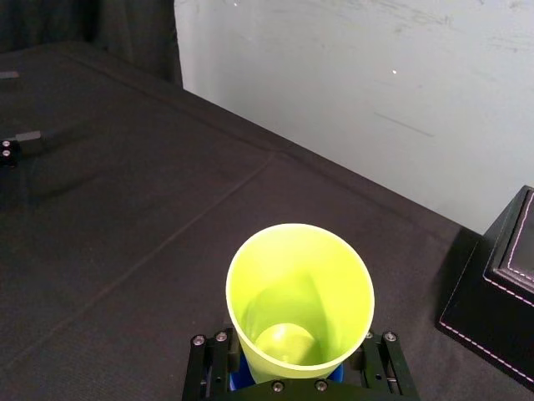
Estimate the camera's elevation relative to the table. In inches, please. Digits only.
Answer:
11.1
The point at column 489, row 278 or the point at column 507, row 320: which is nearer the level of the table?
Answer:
point at column 507, row 320
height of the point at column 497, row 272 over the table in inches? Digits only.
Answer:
3.7
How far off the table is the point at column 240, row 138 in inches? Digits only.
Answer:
0.0
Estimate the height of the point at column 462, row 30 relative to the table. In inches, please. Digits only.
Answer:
5.3
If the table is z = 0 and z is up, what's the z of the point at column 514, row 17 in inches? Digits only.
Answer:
6.5
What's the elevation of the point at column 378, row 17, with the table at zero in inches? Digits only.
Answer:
4.7
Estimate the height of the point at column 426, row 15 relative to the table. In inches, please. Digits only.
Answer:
5.6
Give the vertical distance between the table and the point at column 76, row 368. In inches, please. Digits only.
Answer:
0.0
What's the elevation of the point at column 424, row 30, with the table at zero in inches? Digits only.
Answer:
4.8
